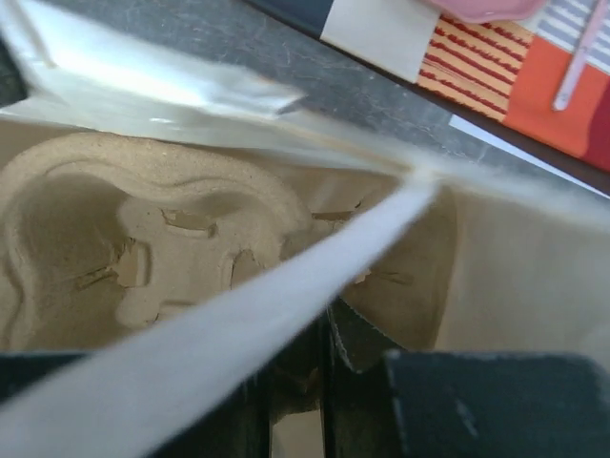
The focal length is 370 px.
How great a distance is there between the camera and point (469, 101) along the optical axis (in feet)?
1.114

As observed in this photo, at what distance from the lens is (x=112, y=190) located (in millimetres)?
130

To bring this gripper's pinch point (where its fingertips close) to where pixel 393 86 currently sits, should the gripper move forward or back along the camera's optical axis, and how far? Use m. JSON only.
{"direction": "forward", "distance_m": 0.187}

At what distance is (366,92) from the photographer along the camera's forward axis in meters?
0.334

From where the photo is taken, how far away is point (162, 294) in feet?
0.525

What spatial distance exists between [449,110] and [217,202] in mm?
292

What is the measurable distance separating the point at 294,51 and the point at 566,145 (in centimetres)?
27.6

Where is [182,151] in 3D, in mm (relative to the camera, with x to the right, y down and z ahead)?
(-36, -24, 112)

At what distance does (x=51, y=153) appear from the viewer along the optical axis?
10.8cm

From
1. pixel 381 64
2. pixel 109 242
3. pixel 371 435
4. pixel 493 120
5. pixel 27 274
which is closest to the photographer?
pixel 371 435

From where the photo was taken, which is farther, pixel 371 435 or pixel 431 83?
pixel 431 83

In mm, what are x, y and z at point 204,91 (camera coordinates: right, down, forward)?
(-86, -120, 322)

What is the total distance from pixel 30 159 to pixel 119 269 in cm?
5.9

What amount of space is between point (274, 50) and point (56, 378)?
0.331 metres

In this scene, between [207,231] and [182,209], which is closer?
[182,209]

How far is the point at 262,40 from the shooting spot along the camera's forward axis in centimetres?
31.6

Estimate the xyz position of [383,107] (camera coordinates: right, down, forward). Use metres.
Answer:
(0.073, -0.111, 0.338)

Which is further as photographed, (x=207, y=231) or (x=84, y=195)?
(x=207, y=231)

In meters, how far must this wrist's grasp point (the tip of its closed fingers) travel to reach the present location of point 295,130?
0.215

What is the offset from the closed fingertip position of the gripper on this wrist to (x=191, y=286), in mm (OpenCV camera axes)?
(-46, 4, 11)

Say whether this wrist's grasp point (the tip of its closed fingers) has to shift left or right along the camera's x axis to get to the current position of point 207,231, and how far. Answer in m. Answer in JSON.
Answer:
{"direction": "left", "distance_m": 0.038}

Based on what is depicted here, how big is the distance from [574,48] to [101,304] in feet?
1.450

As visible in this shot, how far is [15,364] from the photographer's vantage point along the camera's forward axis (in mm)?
33

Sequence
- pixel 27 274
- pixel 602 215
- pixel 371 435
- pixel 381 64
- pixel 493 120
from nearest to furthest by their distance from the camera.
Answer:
pixel 371 435
pixel 27 274
pixel 381 64
pixel 493 120
pixel 602 215

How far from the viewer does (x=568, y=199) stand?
37.7cm

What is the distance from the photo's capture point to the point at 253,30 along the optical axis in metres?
0.314
